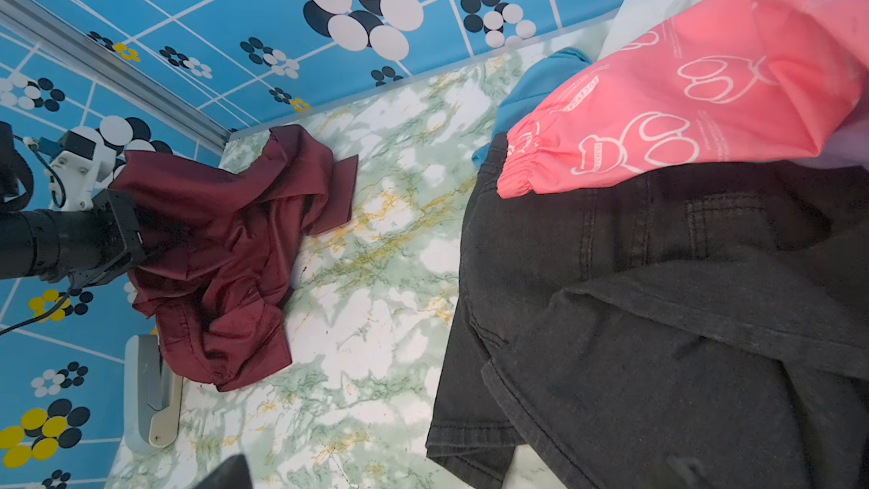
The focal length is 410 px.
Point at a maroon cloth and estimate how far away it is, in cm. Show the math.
Pixel: (231, 221)
Opposite edges: (234, 174), (267, 375)
Apparent span = sqrt((267 - 234)^2 + (375 - 174)^2) = 204 px
Physical span: about 23.5 cm
Distance from the camera = focal length * physical span / apparent span = 410 * 23.5 / 204 = 47.2 cm
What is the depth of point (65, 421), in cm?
62.9
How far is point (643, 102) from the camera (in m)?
0.236
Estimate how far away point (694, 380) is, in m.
0.218
